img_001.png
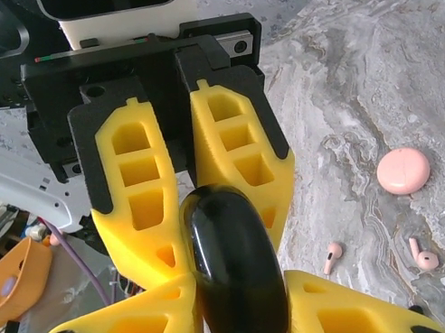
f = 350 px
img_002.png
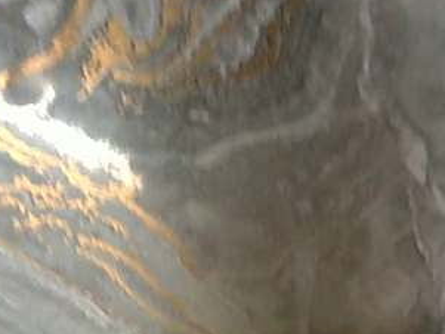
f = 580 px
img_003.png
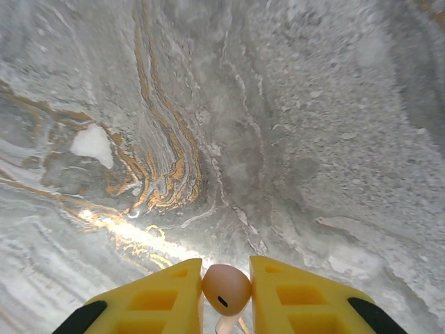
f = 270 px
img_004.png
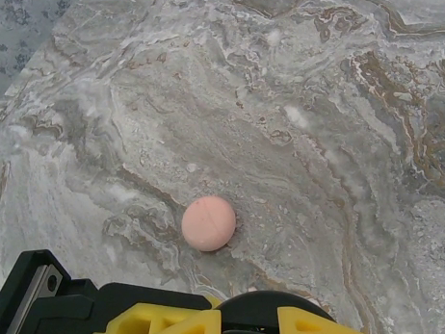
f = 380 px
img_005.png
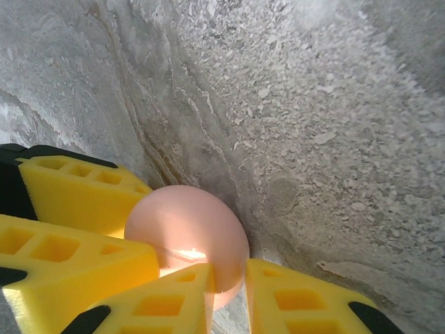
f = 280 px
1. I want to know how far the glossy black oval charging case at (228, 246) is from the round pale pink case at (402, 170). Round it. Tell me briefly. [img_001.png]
roughly 12 inches
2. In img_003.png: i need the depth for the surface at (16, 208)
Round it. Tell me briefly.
The camera is 5 inches from the surface at (16, 208).
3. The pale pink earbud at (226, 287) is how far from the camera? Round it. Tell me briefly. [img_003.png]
About 3 inches.
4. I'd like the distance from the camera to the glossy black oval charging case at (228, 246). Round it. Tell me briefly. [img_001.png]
I'd estimate 3 inches.
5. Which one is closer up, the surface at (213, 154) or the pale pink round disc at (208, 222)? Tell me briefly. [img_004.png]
It's the pale pink round disc at (208, 222).
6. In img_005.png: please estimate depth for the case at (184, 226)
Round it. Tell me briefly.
The case at (184, 226) sits about 4 inches away.
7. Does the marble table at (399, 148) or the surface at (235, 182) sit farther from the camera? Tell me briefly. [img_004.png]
My answer is the surface at (235, 182).
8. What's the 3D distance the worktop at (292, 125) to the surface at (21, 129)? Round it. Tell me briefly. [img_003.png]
Estimated: 5 inches.
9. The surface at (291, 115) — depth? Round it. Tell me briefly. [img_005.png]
Roughly 3 inches from the viewpoint.
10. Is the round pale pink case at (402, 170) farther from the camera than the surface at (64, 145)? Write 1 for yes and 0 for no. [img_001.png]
1
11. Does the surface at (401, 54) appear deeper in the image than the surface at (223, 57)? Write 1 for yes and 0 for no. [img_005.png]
0
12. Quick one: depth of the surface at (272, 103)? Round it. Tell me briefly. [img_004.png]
15 inches from the camera.
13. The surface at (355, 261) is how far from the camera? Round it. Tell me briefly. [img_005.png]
I'd estimate 3 inches.
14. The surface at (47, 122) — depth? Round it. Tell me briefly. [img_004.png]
It's about 20 inches away.
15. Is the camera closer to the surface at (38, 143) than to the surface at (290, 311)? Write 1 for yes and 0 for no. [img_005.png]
0
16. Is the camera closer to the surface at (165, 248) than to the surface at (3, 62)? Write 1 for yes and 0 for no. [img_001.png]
1
